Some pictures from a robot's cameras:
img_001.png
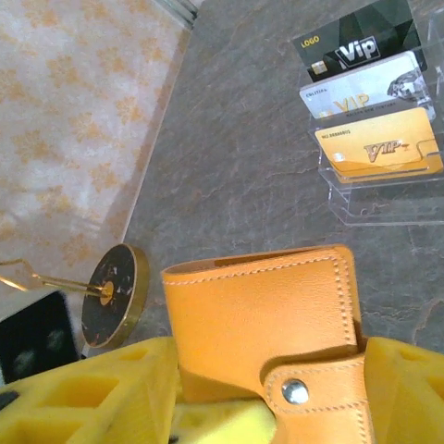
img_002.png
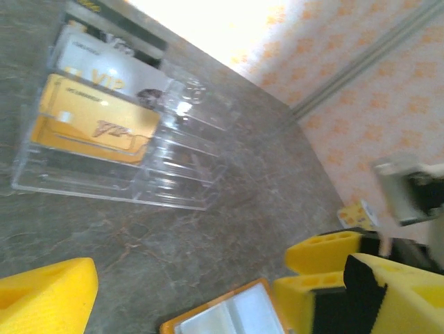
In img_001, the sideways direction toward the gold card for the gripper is right.
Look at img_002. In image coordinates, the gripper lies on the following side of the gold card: right.
